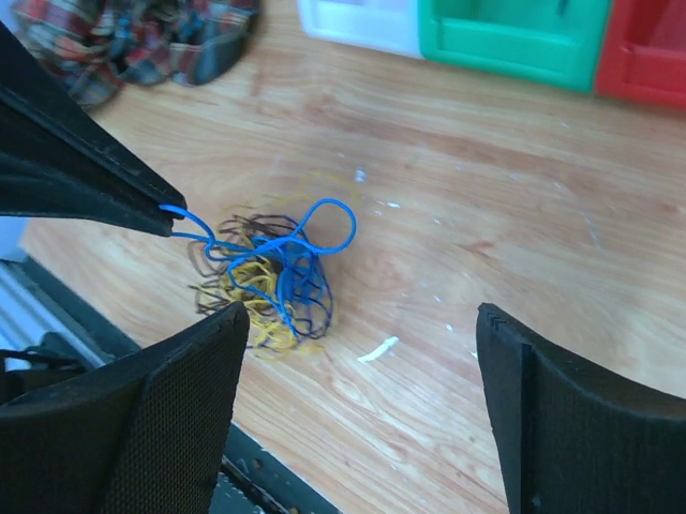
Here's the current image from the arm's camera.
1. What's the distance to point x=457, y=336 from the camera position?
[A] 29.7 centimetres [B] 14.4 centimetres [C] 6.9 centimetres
A
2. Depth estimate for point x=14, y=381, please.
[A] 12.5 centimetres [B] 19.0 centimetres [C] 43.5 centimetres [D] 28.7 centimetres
C
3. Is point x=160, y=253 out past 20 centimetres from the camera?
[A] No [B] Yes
B
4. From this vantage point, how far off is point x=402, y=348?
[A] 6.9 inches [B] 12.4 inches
B
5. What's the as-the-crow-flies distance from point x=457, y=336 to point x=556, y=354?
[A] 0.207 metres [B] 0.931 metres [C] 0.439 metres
A
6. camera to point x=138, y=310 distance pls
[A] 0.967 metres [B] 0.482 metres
B
